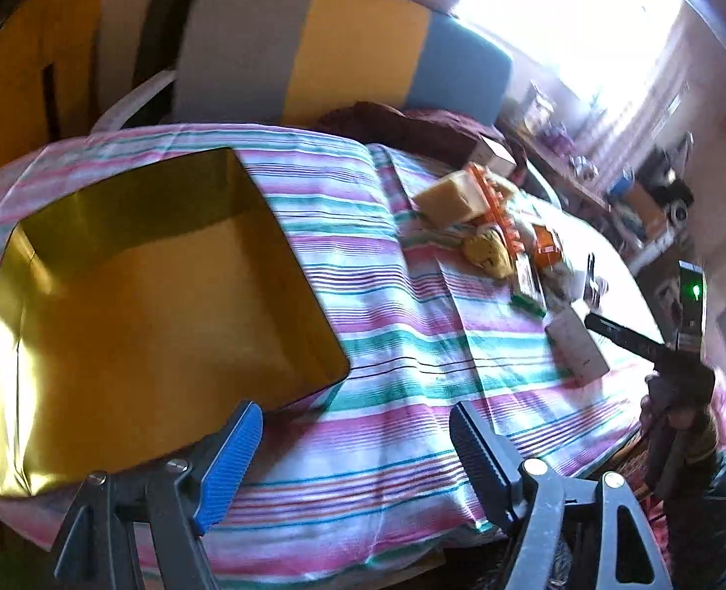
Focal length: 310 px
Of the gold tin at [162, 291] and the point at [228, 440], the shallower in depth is the point at [228, 440].
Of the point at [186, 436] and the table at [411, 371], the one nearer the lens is the point at [186, 436].
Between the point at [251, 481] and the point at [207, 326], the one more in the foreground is the point at [251, 481].
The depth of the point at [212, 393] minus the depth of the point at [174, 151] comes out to -5.8 inches.
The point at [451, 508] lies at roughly 7.1 inches from the camera.
